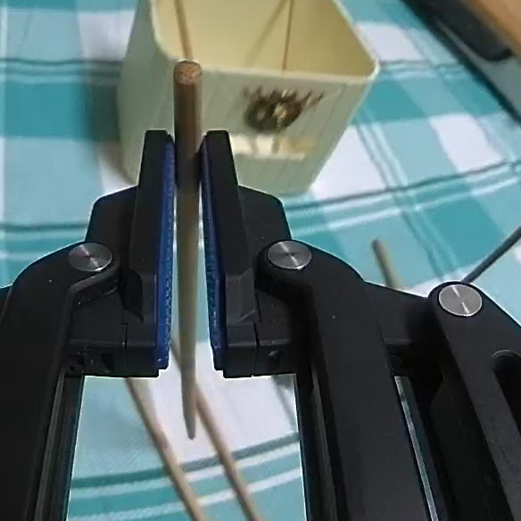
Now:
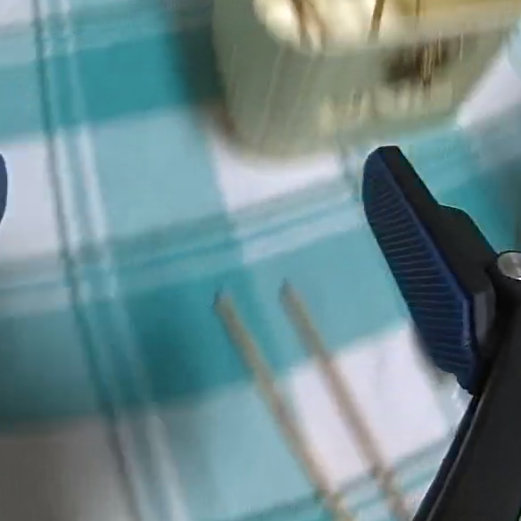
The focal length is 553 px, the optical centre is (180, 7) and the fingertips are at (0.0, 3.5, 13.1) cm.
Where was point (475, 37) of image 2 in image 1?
[321, 96]
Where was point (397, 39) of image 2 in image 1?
[257, 76]
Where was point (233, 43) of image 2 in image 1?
[130, 94]
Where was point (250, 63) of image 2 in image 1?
[140, 106]
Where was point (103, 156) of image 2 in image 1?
[12, 161]
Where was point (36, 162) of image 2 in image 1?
out of view
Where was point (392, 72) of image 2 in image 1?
[252, 108]
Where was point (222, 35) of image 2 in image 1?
[124, 91]
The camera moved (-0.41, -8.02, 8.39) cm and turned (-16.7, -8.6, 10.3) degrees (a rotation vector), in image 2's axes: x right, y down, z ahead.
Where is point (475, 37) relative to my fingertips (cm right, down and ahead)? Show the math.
In image 1: (321, 96)
Lens distortion: noticeable, but triangulation still works here
With the camera's turn undone = (321, 96) rotated by (16.7, 8.6, -10.3) degrees = (414, -101)
Disparity in y = -101 − 37 = -138 px
Pixels from centre = -101 − 7 = -108 px
Depth = (focal length × move down − pixels from centre × move ahead) ÷ disparity = (553 × (-8.02) − (-108) × 8.39) ÷ (-138) = (-4435.06 − (-906.12)) ÷ (-138) = -3528.94 ÷ (-138) = 25.6 cm
Right of the camera ≈ 15.2 cm
Down from the camera ≈ 1.6 cm
From the fingertips = (right, down, depth) − fingertips = (15.2, 1.6, 25.6) − (0.0, 3.5, 13.1) = (15.2, -1.9, 12.5) cm
Between the fingers? no
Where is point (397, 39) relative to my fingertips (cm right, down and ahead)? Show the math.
In image 1: (257, 76)
Lens distortion: noticeable, but triangulation still works here
With the camera's turn undone = (257, 76) rotated by (16.7, 8.6, -10.3) degrees = (342, -110)
Disparity in y = -110 − 39 = -149 px
Pixels from centre = -110 − 7 = -117 px
Depth = (focal length × move down − pixels from centre × move ahead) ÷ disparity = (553 × (-8.02) − (-117) × 8.39) ÷ (-149) = (-4435.06 − (-981.63)) ÷ (-149) = -3453.43 ÷ (-149) = 23.2 cm
Right of the camera ≈ 9.6 cm
Down from the camera ≈ 1.5 cm
From the fingertips = (right, down, depth) − fingertips = (9.6, 1.5, 23.2) − (0.0, 3.5, 13.1) = (9.6, -2.0, 10.1) cm
Between the fingers? no
